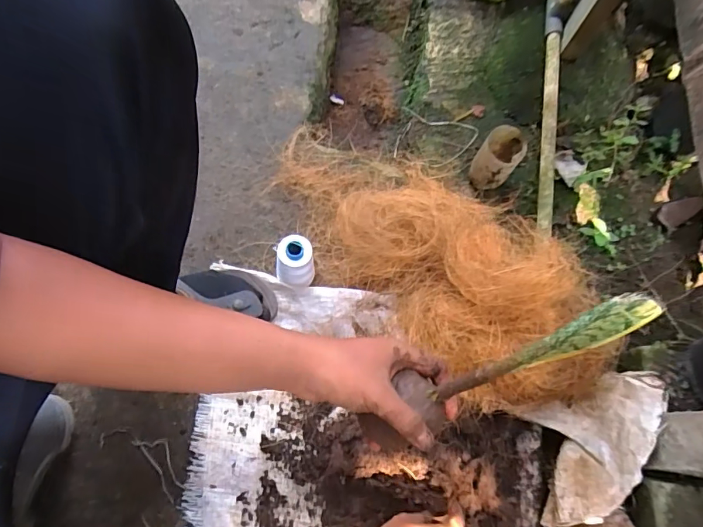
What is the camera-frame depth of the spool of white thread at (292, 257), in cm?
68.7
